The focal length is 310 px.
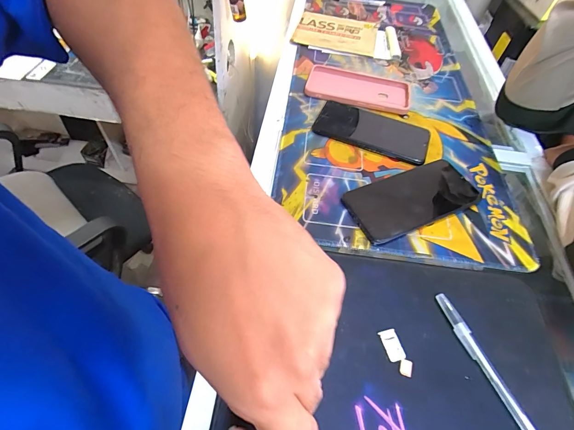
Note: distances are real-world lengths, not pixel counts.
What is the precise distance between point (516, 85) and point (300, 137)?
304 millimetres

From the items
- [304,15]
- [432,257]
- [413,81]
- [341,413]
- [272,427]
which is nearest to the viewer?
[272,427]

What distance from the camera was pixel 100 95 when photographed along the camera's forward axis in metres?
0.91

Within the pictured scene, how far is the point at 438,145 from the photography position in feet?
1.43

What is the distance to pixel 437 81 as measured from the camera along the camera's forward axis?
533 millimetres

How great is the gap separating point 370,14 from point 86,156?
141.7 centimetres

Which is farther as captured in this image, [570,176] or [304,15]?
[304,15]

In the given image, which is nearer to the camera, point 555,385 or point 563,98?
point 555,385

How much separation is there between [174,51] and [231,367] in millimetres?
170

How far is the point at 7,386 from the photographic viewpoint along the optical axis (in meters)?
0.16

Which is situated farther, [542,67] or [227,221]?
[542,67]

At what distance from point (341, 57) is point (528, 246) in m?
0.41

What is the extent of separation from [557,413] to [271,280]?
288mm

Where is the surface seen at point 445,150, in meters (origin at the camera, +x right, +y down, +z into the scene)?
(0.221, -0.089, 0.433)

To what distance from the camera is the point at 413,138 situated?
423mm

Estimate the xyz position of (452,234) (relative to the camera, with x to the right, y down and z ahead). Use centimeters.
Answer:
(18.6, 2.1, 35.0)

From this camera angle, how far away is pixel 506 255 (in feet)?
1.12

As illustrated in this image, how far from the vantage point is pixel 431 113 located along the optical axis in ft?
1.58

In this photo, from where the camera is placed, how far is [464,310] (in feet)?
0.97

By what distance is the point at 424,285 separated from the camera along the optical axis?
31.3 cm

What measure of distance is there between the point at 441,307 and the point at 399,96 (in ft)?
1.11

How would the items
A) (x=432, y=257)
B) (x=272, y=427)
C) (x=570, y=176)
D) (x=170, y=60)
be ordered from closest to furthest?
(x=272, y=427)
(x=170, y=60)
(x=432, y=257)
(x=570, y=176)

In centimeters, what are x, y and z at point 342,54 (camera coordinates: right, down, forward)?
(9.8, -28.4, 55.3)
